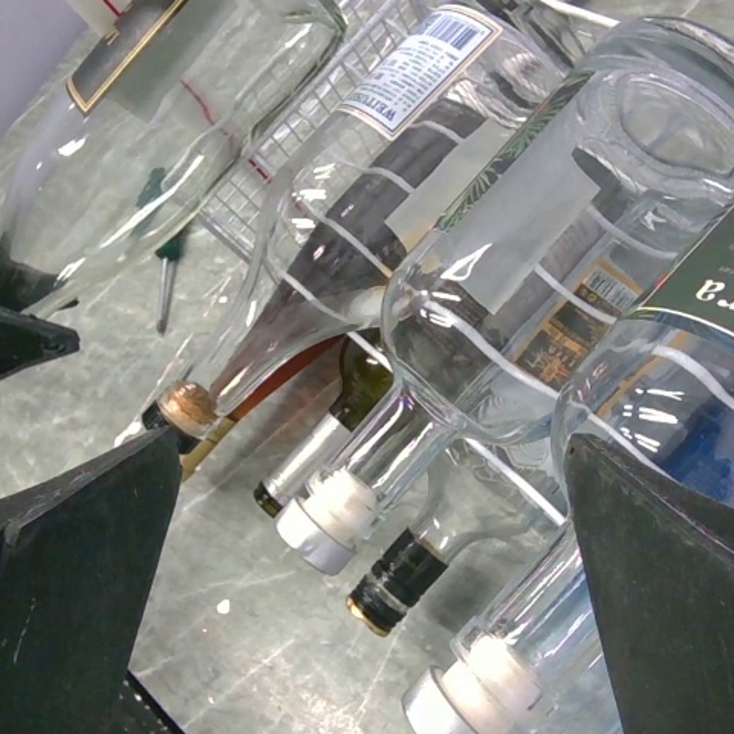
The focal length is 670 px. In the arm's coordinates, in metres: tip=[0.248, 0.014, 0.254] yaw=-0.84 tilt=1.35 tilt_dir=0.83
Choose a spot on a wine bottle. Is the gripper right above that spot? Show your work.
Wine bottle: at (659, 129)
Where the gripper would land: (570, 589)
Error right in the picture ≈ 0.079 m
Error up in the picture ≈ 0.131 m
Picture right, in the arm's axes = (cos(yaw), sin(yaw)) = (cos(-0.84), sin(-0.84)) = (0.667, -0.745)
Picture up, in the arm's axes = (-sin(yaw), cos(yaw)) = (0.745, 0.667)
Move = error right × picture right + error up × picture up = 0.079 × (0.667, -0.745) + 0.131 × (0.745, 0.667) = (0.150, 0.029) m
Goal = tip + move = (0.248, 0.014) + (0.150, 0.029) = (0.398, 0.043) m
Distance to move = √(0.150² + 0.029²) = 0.153 m
Lined up (within 0.02 m)? 0.153 ≥ 0.02, so no
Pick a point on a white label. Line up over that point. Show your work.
White label: at (456, 31)
Where the gripper would land: (570, 589)
Error right in the picture ≈ 0.010 m, after correcting for the viewing angle (in raw pixels, the point is left of the landing spot)
Error up in the picture ≈ 0.202 m
Picture right, in the arm's axes = (cos(yaw), sin(yaw)) = (cos(-0.84), sin(-0.84)) = (0.667, -0.745)
Picture up, in the arm's axes = (-sin(yaw), cos(yaw)) = (0.745, 0.667)
Move = error right × picture right + error up × picture up = 0.010 × (0.667, -0.745) + 0.202 × (0.745, 0.667) = (0.157, 0.127) m
Goal = tip + move = (0.248, 0.014) + (0.157, 0.127) = (0.405, 0.141) m
Distance to move = √(0.157² + 0.127²) = 0.202 m
Lined up before the move (within 0.02 m)? 0.202 ≥ 0.02, so no
